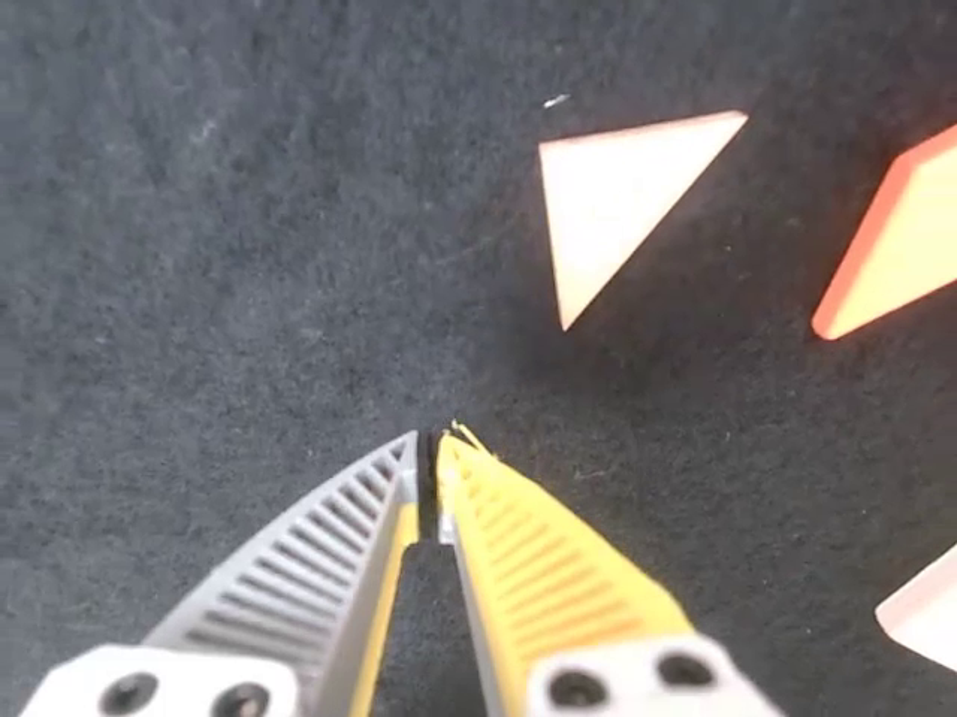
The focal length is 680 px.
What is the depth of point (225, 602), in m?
0.087
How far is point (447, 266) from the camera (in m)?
0.133
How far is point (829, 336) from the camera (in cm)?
13.7
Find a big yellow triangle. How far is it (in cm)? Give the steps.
Location: (613, 182)
Edge pixels: (560, 141), (657, 224)
Size in pixels = sqrt((657 - 560)^2 + (224 - 141)^2) = 128 px
True size: about 2.3 cm
Distance = focal length * true size / size in pixels = 680 * 2.3 / 128 = 12.2 cm
